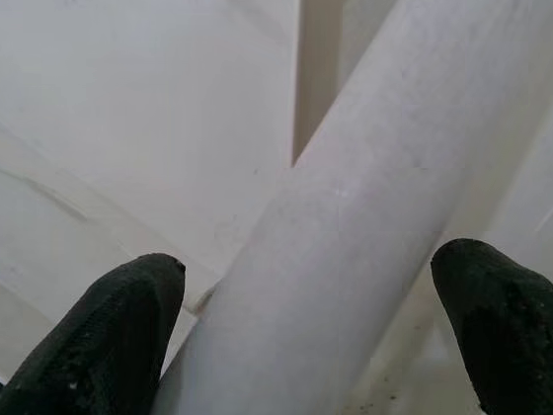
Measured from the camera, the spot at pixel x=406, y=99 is 0.079 meters away.
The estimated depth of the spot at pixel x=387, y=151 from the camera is 0.078 meters.
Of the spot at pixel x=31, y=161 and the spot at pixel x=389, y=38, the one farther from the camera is the spot at pixel x=31, y=161.
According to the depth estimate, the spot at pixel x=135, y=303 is 0.076 meters from the camera.
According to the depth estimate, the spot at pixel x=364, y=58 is 0.083 meters from the camera.
